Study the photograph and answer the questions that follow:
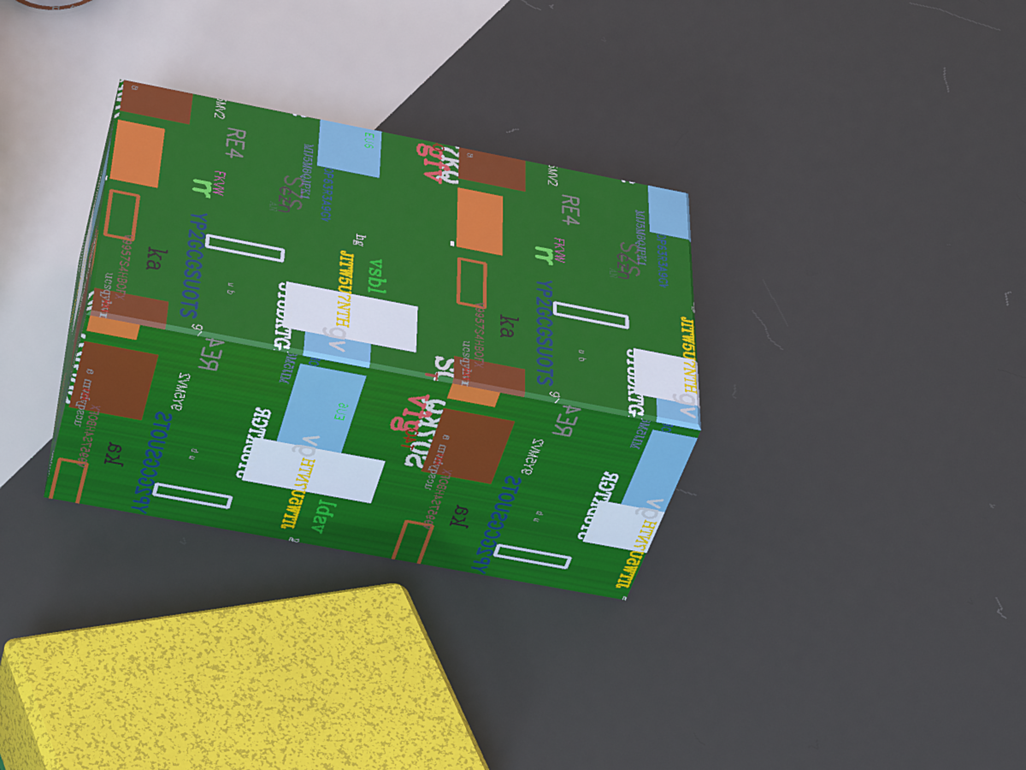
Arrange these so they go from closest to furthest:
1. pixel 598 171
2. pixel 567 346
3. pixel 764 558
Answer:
pixel 567 346, pixel 764 558, pixel 598 171

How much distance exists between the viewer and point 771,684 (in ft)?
2.33

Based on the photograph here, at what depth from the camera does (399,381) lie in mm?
663

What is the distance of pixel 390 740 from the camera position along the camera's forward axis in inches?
24.69

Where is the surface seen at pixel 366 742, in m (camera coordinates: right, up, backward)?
(-0.029, -0.071, -0.625)

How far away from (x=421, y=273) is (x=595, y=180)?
5.8 cm

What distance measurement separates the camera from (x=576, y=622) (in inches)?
27.80

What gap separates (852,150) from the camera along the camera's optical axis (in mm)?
851

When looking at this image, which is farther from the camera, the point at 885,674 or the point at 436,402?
the point at 885,674

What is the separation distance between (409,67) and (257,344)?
188mm

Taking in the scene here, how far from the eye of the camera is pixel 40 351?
2.364ft

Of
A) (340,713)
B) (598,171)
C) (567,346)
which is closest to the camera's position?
(340,713)

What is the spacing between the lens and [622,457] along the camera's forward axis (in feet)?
2.23

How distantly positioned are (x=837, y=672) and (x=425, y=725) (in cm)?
12.5

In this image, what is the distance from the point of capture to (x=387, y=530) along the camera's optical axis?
69.7 centimetres

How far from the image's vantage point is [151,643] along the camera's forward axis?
0.63 m

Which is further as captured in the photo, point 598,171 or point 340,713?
point 598,171

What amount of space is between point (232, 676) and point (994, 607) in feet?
0.68

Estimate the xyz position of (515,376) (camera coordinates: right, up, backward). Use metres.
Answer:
(0.001, 0.002, -0.669)

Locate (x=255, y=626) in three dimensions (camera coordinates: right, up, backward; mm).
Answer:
(-53, -49, -638)

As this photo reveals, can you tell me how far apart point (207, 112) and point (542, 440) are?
10.8 cm

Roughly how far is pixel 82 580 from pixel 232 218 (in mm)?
85
